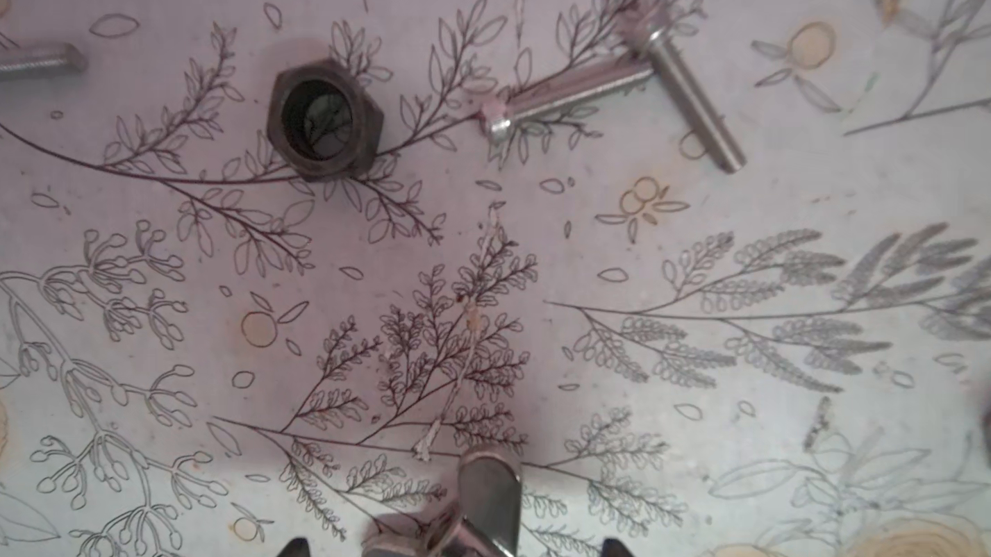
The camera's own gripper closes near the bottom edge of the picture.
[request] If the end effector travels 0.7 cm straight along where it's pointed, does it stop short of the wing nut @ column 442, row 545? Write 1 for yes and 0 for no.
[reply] 1
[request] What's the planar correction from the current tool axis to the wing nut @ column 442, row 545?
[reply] left 0.5 cm, down 2.0 cm
